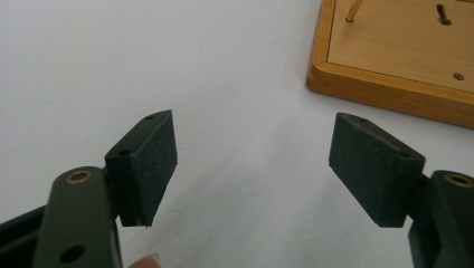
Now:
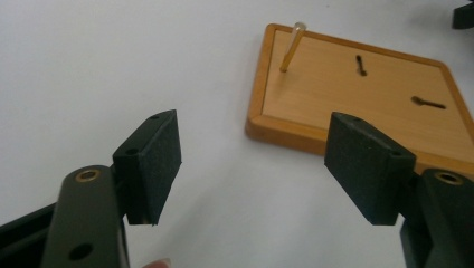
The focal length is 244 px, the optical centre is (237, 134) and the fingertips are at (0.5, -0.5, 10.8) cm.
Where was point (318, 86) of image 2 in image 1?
[390, 35]
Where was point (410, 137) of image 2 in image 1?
out of view
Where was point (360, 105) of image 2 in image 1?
[444, 54]
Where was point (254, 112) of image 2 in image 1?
[318, 59]
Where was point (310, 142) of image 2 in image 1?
[382, 91]
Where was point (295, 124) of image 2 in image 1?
[365, 72]
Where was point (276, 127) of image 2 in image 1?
[343, 75]
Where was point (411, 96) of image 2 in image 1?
out of view
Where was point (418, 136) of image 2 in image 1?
out of view
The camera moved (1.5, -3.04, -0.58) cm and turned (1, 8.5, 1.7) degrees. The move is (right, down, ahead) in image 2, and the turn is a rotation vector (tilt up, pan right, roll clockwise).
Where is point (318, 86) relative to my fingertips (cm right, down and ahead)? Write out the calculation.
In image 1: (390, 35)
Lens distortion: small
Without the rotation = (390, 35) rotated by (-1, -8.5, -1.7) degrees = (340, 43)
Parallax in y = 43 - 86 = -43 px
Pixels from centre = 43 - 134 = -91 px
Depth = (focal length × move down - pixels from centre × move ahead) / parallax = (244 × (-3.04) - (-91) × (-0.58)) / (-43) = (-741.76 - 52.78) / (-43) = -794.54 / (-43) = 18.5 cm
Right of the camera = (x - centre x) × depth / focal length = (318 - 237) × 18.5 / 244 = 6.1 cm
Down from the camera = (y - centre y) × depth / focal length = (86 - 134) × 18.5 / 244 = -3.6 cm
Offset = (right, down, depth) - fingertips = (6.1, -3.6, 18.5) - (0.5, -0.5, 10.8) = (5.6, -3.1, 7.7) cm
Would the fingertips close on that exact spot? no
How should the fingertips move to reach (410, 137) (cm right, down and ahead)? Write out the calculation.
In image 1: out of view, so can't triangulate
Depth by eye ≈ 16.7 cm
Right of the camera ≈ 12.0 cm
Down from the camera ≈ 0.3 cm
Offset = (right, down, depth) - fingertips = (12.0, 0.3, 16.7) - (0.5, -0.5, 10.8) = (11.5, 0.8, 5.9) cm
Would the fingertips close on that exact spot? no
